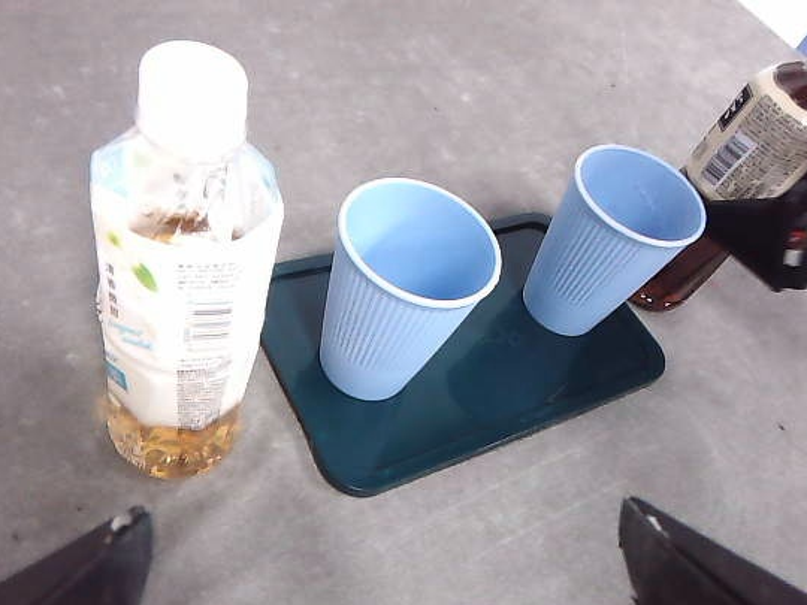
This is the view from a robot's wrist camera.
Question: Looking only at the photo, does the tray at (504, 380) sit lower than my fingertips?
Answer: No.

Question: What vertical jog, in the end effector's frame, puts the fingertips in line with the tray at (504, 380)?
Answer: The TCP, moving up or down in the gripper's own frame to center on the tray at (504, 380), needs to go 8.9cm down.

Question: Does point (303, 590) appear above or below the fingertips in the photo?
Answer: In the photo, point (303, 590) is below the fingertips.

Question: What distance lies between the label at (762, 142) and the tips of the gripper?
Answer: Roughly 38.5cm.

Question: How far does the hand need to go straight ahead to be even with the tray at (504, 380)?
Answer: 28.7cm along the approach axis.

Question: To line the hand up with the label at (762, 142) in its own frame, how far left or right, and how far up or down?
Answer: Move the gripper 21.8cm to the right and 5.1cm up.

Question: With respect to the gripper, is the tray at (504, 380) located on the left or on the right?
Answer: Right, that's it.

